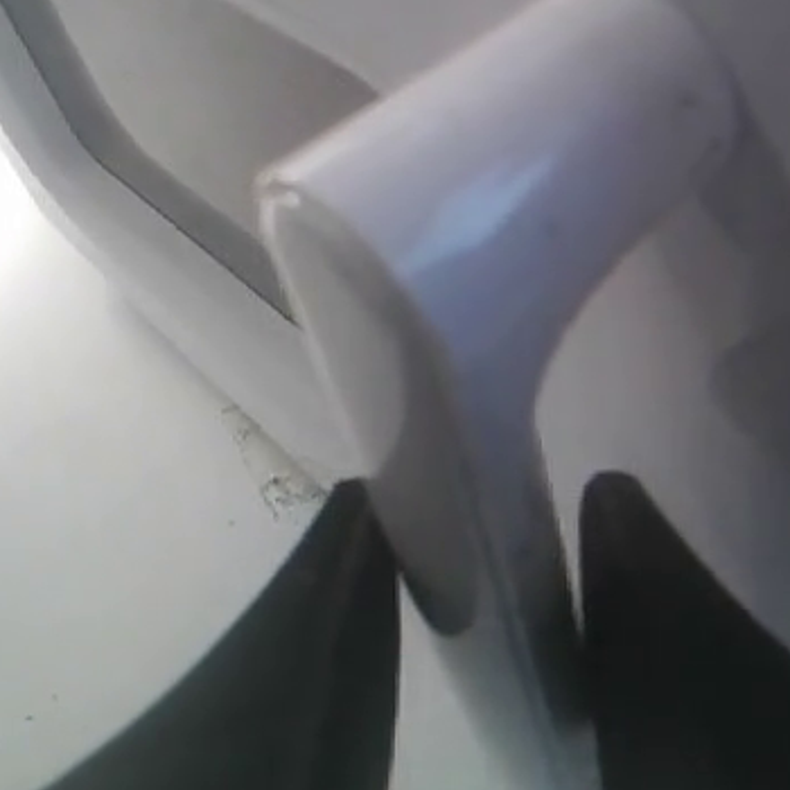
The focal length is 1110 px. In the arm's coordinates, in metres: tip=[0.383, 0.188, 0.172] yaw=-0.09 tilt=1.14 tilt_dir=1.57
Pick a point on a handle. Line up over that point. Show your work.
Handle: pixel (486, 231)
Going straight down, the gripper lands at: (474, 591)
Gap right in the image ≈ 0.009 m
Gap up in the image ≈ 0.001 m
Image right, in the arm's axes = (cos(yaw), sin(yaw)) = (cos(-0.09), sin(-0.09)) = (0.996, -0.090)
Image up, in the arm's axes = (-sin(yaw), cos(yaw)) = (0.090, 0.996)
Move = gap right × image right + gap up × image up = 0.009 × (0.996, -0.090) + 0.001 × (0.090, 0.996) = (0.009, 0.000) m
Target = tip + move = (0.383, 0.188) + (0.009, 0.000) = (0.392, 0.188) m
Distance to move = √(0.009² + 0.000²) = 0.009 m
Lined up before moving (within 0.02 m)? 0.009 < 0.02, so yes
